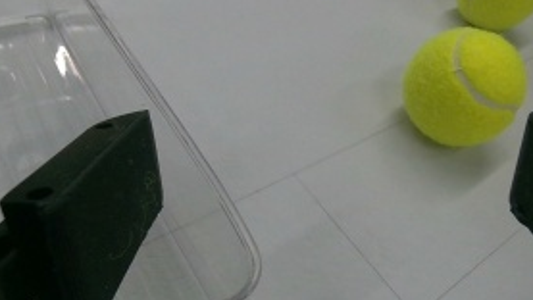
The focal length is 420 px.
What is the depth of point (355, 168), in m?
0.229
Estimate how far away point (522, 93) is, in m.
0.221
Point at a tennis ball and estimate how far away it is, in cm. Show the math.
Location: (464, 79)
Edges: (405, 86), (526, 86)
Span in the image = 526 - 405 = 121 px
Physical span ≈ 6.2 cm
Distance from the camera = focal length * physical span / span in the image = 420 * 6.2 / 121 = 21.5 cm
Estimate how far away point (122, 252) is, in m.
0.081
